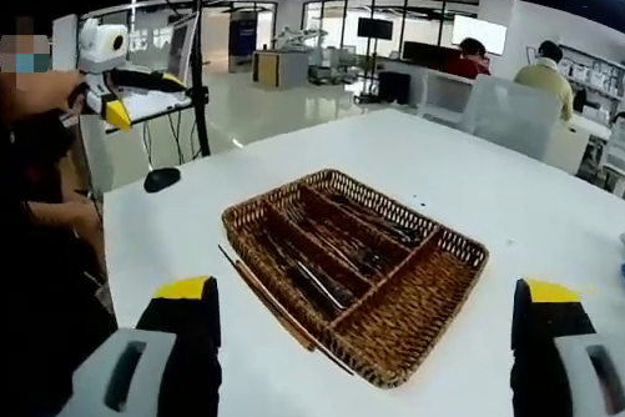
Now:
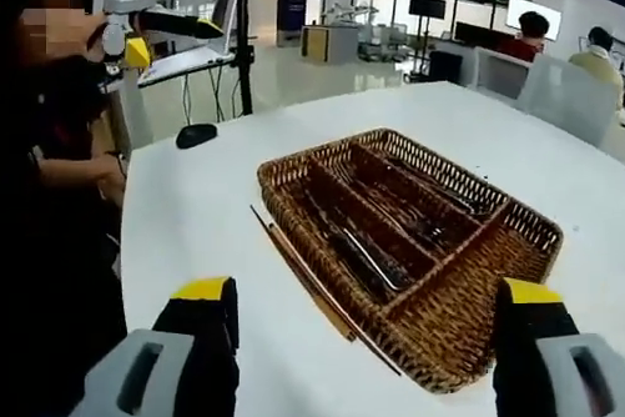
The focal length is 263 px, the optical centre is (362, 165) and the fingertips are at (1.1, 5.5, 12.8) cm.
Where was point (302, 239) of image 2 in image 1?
[264, 272]
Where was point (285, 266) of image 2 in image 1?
[252, 295]
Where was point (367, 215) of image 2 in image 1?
[315, 249]
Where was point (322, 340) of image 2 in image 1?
[288, 351]
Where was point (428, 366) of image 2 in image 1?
[369, 365]
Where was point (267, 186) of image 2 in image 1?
[231, 230]
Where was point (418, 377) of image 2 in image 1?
[366, 375]
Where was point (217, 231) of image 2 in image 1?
[193, 269]
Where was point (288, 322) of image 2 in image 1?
[261, 339]
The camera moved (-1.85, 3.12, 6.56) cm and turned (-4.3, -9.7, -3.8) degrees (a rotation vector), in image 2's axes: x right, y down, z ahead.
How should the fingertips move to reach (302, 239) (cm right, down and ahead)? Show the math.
Same point in image 1: (264, 272)
Lens distortion: too large to triangulate
Estimated depth: about 26.6 cm
Right of the camera: about -6.4 cm
Down from the camera: about 7.8 cm
Offset = (right, down, depth) - fingertips = (-6.4, 7.8, 26.6) - (1.1, 5.5, 12.8) = (-7.5, 2.3, 13.8) cm
If I closed now, would that point be between the fingertips? no
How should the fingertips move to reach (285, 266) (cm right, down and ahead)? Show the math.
Same point in image 1: (252, 295)
Lens distortion: too large to triangulate
Estimated depth: about 27.3 cm
Right of the camera: about -8.8 cm
Down from the camera: about 11.4 cm
Offset = (right, down, depth) - fingertips = (-8.8, 11.4, 27.3) - (1.1, 5.5, 12.8) = (-9.9, 5.9, 14.5) cm
If I closed now, would that point be between the fingertips? no
